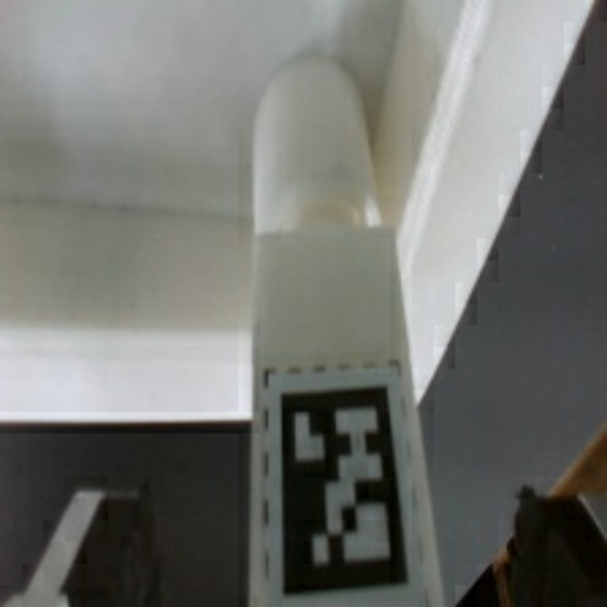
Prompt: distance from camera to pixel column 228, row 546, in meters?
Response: Roughly 0.257 meters.

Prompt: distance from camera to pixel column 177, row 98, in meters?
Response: Roughly 0.113 meters.

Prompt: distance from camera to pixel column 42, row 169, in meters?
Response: Roughly 0.119 meters.

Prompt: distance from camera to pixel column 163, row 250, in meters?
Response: Roughly 0.124 meters.

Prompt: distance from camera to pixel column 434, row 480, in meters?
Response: Roughly 0.246 meters.

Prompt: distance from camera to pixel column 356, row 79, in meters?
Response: Roughly 0.115 meters.

